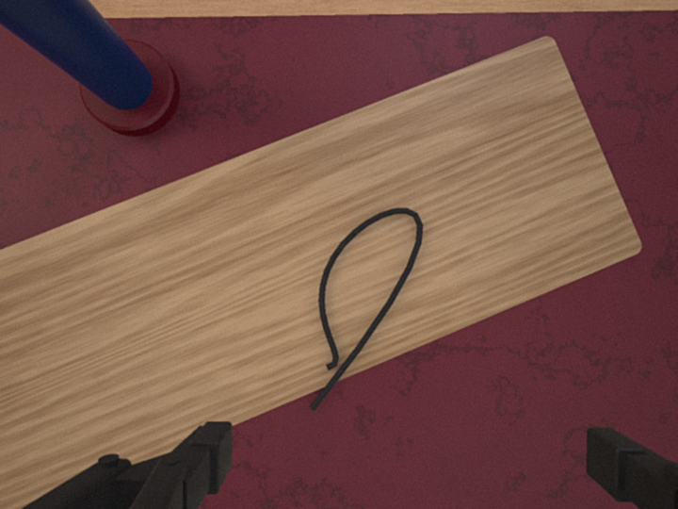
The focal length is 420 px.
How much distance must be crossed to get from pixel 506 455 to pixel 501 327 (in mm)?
128

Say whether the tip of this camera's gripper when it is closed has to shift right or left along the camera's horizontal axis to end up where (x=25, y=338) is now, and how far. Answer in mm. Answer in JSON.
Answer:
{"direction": "left", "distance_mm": 327}

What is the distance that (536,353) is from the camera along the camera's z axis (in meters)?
0.43

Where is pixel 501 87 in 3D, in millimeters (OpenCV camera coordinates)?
(169, -174, 439)

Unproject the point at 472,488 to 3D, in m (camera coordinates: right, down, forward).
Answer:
(0.134, 0.235, 0.423)

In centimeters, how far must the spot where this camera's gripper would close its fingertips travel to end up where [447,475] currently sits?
34.8

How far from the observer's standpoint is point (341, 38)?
436 millimetres

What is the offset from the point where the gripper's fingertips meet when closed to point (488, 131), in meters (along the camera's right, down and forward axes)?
(0.134, -0.186, 0.309)

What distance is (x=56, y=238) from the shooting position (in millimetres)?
417

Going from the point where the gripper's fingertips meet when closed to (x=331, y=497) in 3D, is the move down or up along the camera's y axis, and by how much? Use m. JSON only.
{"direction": "down", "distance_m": 0.181}

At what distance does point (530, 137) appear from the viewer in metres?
0.44

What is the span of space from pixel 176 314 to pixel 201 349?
43mm

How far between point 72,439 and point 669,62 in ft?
2.36

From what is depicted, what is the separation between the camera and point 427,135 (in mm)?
434

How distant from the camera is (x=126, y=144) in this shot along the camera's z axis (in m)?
0.42

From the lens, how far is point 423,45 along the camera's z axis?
43.9 cm

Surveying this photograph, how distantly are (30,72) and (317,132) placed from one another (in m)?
0.29

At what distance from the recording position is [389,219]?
1.410ft

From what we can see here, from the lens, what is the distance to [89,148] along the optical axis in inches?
16.61

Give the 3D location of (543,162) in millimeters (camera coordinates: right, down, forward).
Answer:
(213, -95, 438)

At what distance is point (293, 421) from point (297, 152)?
0.27 meters

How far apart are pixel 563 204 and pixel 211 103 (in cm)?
37.6
